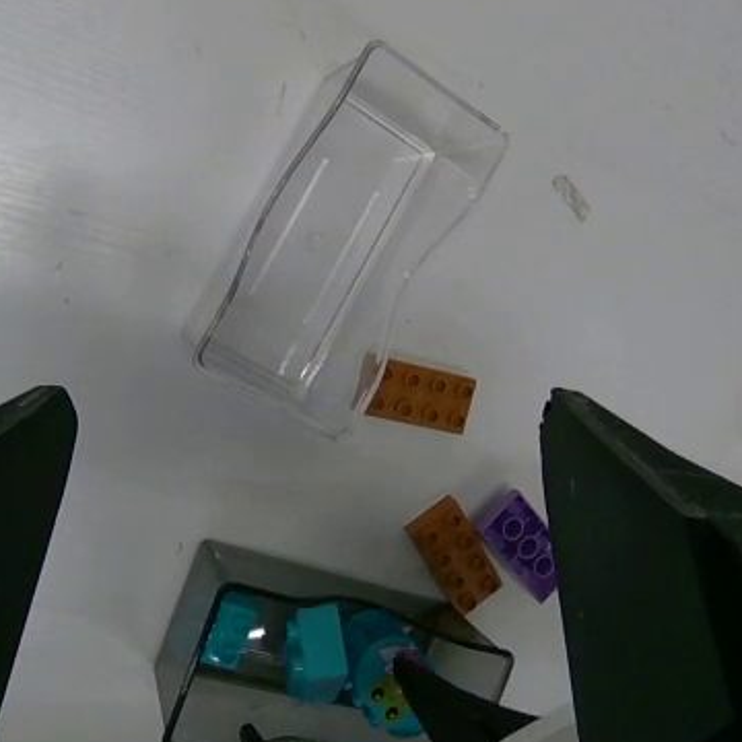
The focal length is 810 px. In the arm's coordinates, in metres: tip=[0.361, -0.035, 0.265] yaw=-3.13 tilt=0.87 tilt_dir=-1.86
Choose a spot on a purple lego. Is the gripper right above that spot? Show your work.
Purple lego: pixel (514, 528)
Where the gripper would land: (134, 317)
Offset right in the picture ≈ 0.203 m
Offset up in the picture ≈ -0.118 m
Picture right, in the arm's axes = (cos(yaw), sin(yaw)) = (cos(-3.13), sin(-3.13)) = (-1.000, -0.012)
Picture up, in the arm's axes = (-sin(yaw), cos(yaw)) = (0.012, -1.000)
Move = offset right × picture right + offset up × picture up = 0.203 × (-1.000, -0.012) + (-0.118) × (0.012, -1.000) = (-0.204, 0.116) m
Goal = tip + move = (0.361, -0.035) + (-0.204, 0.116) = (0.157, 0.081) m
Distance to move = √((-0.204)² + 0.116²) = 0.235 m
Lined up (within 0.02 m)? 0.235 ≥ 0.02, so no
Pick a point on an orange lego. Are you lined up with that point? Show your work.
Orange lego: pixel (446, 536)
Where the gripper would land: (134, 317)
Offset right in the picture ≈ 0.166 m
Offset up in the picture ≈ -0.123 m
Picture right, in the arm's axes = (cos(yaw), sin(yaw)) = (cos(-3.13), sin(-3.13)) = (-1.000, -0.012)
Picture up, in the arm's axes = (-sin(yaw), cos(yaw)) = (0.012, -1.000)
Move = offset right × picture right + offset up × picture up = 0.166 × (-1.000, -0.012) + (-0.123) × (0.012, -1.000) = (-0.167, 0.121) m
Goal = tip + move = (0.361, -0.035) + (-0.167, 0.121) = (0.194, 0.086) m
Distance to move = √((-0.167)² + 0.121²) = 0.206 m
Lined up (within 0.02 m)? 0.206 ≥ 0.02, so no
